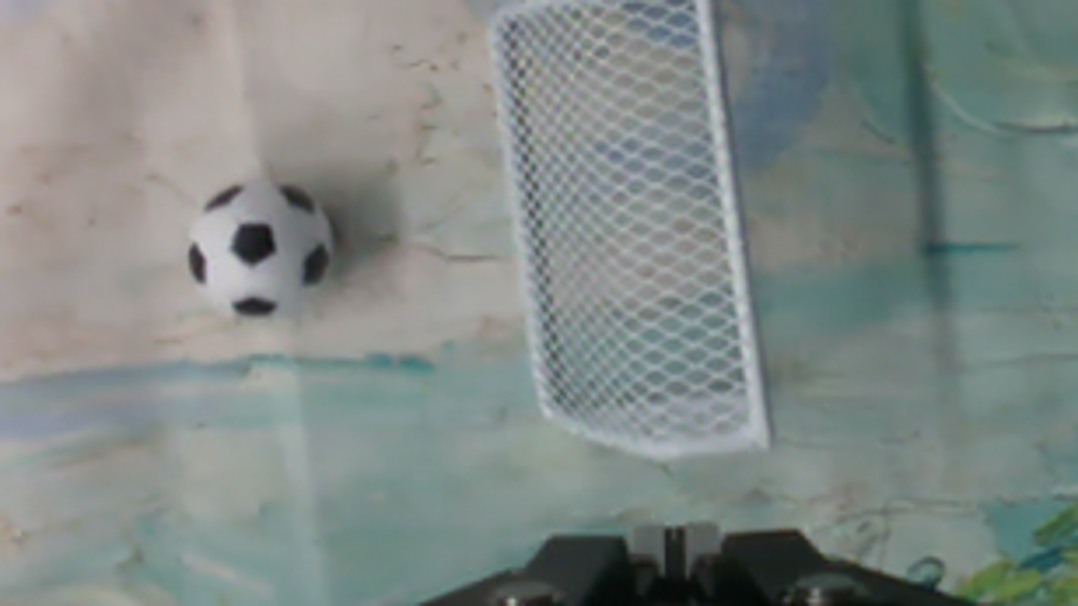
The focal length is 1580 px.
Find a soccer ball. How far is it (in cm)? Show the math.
Pixel: (260, 239)
Opposite edges: (205, 293), (311, 201)
Apparent size = √((311 − 205)² + (293 − 201)²) = 140 px
Actual size ≈ 3.3 cm
Depth = focal length × actual size / apparent size = 1580 × 3.3 / 140 = 37.2 cm
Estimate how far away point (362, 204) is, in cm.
42.0
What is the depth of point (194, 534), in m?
0.422
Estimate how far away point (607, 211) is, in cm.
41.9
